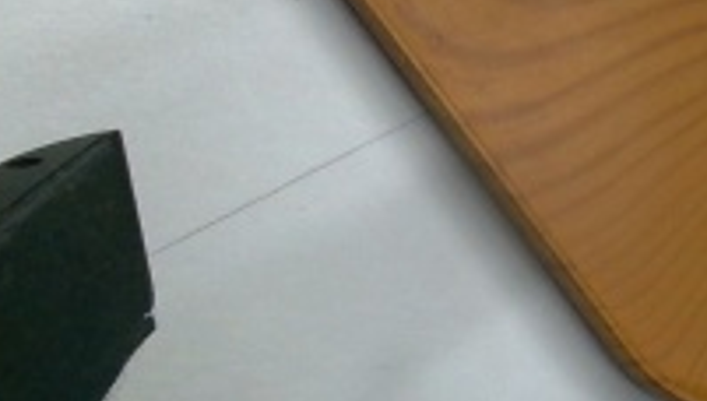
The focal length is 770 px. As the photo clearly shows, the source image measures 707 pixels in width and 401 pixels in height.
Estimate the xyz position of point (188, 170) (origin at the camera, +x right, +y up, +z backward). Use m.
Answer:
(-0.038, 0.007, -0.189)

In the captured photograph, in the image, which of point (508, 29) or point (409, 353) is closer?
point (409, 353)

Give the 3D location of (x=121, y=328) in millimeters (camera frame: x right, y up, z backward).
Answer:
(-25, -14, -88)

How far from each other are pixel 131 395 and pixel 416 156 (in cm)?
8.8

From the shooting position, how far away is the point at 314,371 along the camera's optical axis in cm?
17.2

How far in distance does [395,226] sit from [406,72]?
4.3cm

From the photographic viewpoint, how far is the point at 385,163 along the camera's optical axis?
19.7cm

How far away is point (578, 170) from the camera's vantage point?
0.200 m

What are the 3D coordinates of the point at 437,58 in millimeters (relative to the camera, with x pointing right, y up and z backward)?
(24, 39, -209)

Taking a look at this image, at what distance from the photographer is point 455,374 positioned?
0.576 feet

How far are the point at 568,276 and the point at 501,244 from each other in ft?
0.064

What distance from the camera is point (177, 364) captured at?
169 mm

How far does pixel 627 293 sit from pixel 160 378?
11.3cm

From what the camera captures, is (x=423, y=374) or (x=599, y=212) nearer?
(x=423, y=374)

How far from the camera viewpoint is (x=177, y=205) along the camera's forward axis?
18.5cm

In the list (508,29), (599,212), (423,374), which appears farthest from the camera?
(508,29)

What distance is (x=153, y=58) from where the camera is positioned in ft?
0.659

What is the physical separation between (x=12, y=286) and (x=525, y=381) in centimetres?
13.2

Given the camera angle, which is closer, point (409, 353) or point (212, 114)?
point (409, 353)

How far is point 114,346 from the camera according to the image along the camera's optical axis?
0.286ft

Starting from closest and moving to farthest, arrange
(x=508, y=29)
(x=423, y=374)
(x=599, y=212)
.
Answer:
(x=423, y=374)
(x=599, y=212)
(x=508, y=29)

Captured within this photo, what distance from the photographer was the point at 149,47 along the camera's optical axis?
202 millimetres

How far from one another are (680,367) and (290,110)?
0.387ft
